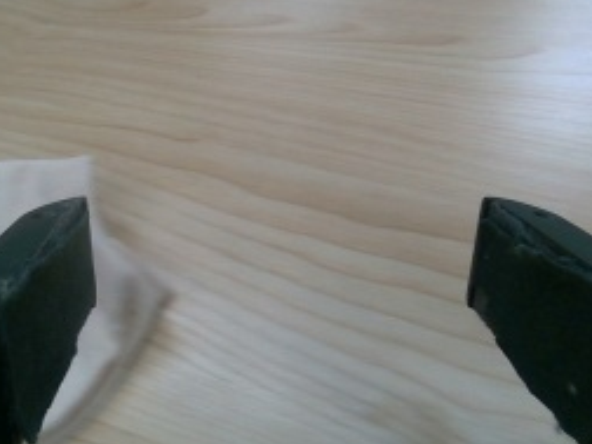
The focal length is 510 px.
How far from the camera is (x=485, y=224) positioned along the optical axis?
9.4 cm

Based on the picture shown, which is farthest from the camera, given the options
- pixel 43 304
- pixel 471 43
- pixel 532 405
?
pixel 471 43

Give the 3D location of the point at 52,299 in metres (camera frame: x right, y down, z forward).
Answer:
(-0.038, 0.012, 0.076)

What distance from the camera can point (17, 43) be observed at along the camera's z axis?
0.277 metres

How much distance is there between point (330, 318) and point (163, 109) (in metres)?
0.127

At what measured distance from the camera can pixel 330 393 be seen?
14.3 cm

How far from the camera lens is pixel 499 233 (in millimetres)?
90

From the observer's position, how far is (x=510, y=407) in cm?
13.8

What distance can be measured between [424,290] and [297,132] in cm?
8.4

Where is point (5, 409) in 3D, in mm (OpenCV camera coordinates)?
(-38, 25, 64)

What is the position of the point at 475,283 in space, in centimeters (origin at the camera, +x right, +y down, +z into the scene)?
(3.3, 1.1, 9.8)

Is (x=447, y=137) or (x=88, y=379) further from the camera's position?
(x=447, y=137)

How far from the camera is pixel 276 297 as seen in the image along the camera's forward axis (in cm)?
16.3

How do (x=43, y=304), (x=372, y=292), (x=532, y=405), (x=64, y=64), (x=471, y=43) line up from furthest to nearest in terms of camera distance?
(x=64, y=64)
(x=471, y=43)
(x=372, y=292)
(x=532, y=405)
(x=43, y=304)

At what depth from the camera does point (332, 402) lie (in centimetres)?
14.2

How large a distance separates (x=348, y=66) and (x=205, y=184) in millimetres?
88

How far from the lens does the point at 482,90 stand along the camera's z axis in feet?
0.701

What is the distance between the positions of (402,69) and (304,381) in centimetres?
14.4

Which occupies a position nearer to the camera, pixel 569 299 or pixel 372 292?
pixel 569 299

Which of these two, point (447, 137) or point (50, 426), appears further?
point (447, 137)

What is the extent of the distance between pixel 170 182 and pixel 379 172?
0.263 feet

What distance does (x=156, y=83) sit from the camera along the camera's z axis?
23.8 centimetres
